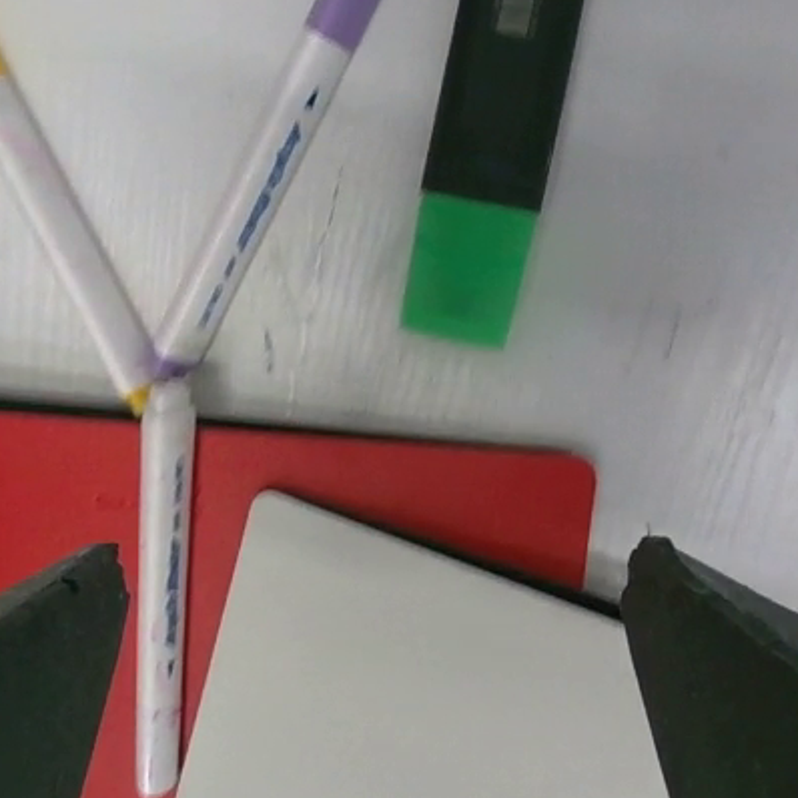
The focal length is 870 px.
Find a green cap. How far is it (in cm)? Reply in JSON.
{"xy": [470, 235], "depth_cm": 19.3}
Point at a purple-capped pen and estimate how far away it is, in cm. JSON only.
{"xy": [311, 81], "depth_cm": 19.6}
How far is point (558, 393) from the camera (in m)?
0.211
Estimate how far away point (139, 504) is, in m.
0.226
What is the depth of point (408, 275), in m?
0.211
